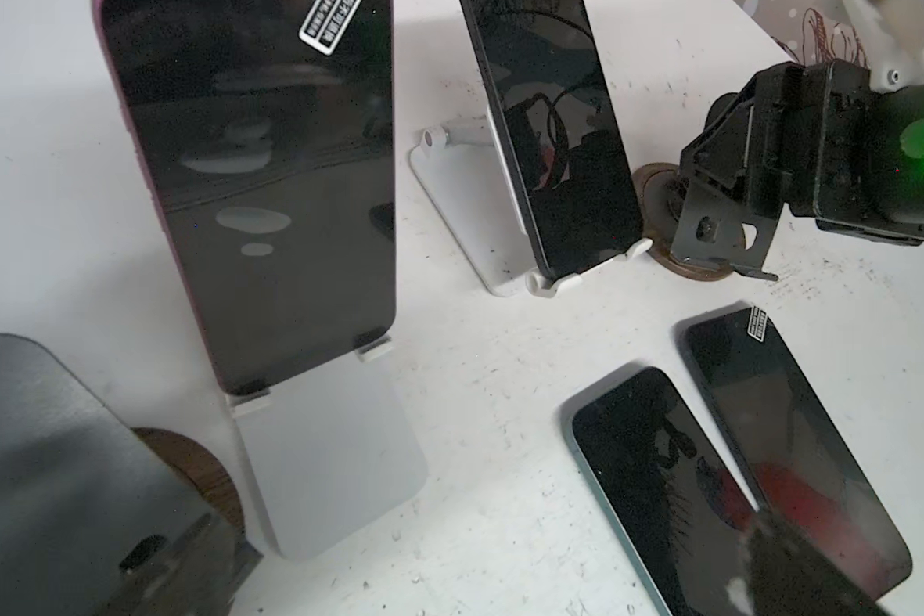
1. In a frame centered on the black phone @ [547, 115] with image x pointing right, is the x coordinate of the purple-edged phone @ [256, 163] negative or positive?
negative
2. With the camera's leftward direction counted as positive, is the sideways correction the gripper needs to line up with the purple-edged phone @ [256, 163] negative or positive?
positive
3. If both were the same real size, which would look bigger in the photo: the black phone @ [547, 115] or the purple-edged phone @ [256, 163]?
the purple-edged phone
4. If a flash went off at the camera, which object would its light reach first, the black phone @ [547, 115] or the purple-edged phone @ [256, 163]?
the purple-edged phone
